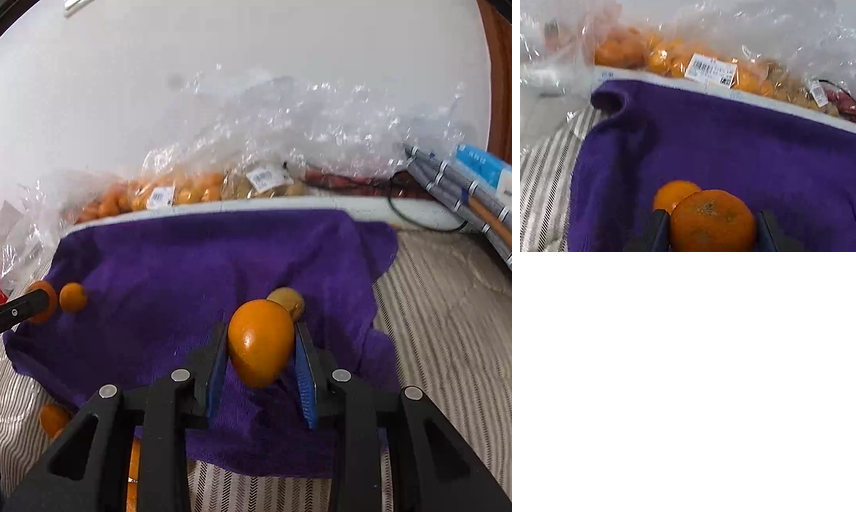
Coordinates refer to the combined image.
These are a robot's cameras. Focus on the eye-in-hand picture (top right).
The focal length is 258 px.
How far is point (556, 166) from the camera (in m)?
0.175
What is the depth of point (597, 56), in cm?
25.3
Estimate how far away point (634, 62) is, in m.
0.292
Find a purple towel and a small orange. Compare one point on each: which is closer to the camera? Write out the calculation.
Purple towel: pixel (758, 153), depth ≈ 24.9 cm
Small orange: pixel (675, 193), depth ≈ 15.4 cm
Comparison: 15.4 < 24.9
Closer to the camera: small orange
